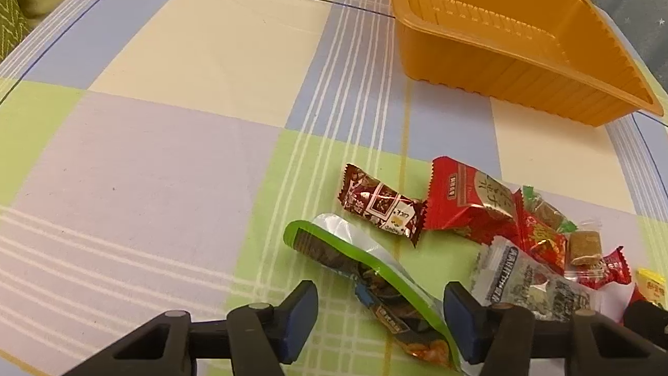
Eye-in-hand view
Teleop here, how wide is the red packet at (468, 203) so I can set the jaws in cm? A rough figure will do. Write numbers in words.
five centimetres

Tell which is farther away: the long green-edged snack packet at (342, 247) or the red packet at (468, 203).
the red packet

